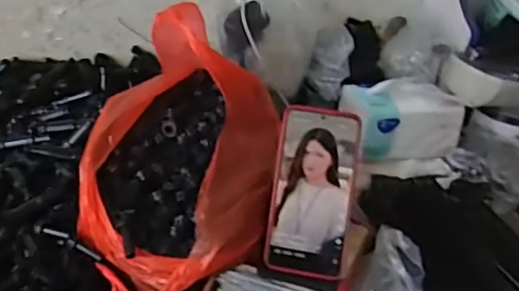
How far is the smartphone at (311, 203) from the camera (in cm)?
56.3
